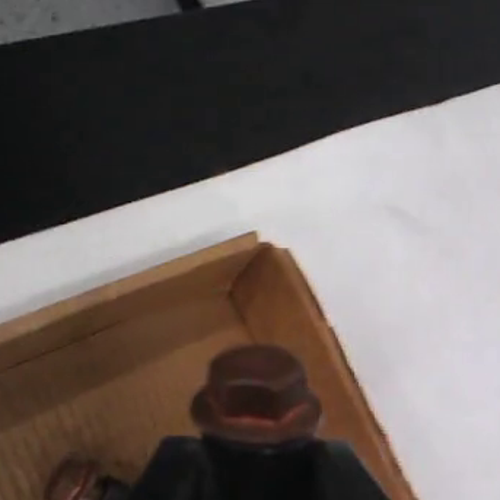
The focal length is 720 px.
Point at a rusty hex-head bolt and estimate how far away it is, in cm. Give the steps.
Position in the image: (255, 398)
Edges: (256, 344), (256, 442)
Apparent size = 442 - 344 = 98 px
Actual size ≈ 1.5 cm
Distance from the camera = focal length · actual size / apparent size = 720 · 1.5 / 98 = 11.0 cm
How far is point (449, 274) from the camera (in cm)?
30.9
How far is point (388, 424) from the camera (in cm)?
27.8
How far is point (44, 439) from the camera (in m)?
0.22
